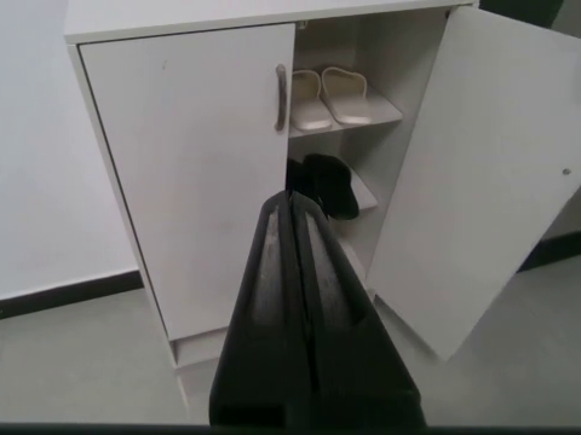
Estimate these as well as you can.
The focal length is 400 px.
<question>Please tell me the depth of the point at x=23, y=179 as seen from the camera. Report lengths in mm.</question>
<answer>709 millimetres</answer>
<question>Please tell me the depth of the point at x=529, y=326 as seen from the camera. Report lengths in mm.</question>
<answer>1068 millimetres</answer>
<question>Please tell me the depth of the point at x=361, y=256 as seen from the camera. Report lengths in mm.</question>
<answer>943 millimetres</answer>
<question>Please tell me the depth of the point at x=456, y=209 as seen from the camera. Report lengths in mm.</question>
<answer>652 millimetres</answer>
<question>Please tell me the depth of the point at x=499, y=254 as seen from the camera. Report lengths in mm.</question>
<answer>620 millimetres</answer>
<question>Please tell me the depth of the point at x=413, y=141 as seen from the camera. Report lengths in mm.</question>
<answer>661 millimetres</answer>
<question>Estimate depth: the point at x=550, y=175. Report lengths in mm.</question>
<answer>515 millimetres</answer>
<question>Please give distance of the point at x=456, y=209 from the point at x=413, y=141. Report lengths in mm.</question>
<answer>128 millimetres</answer>
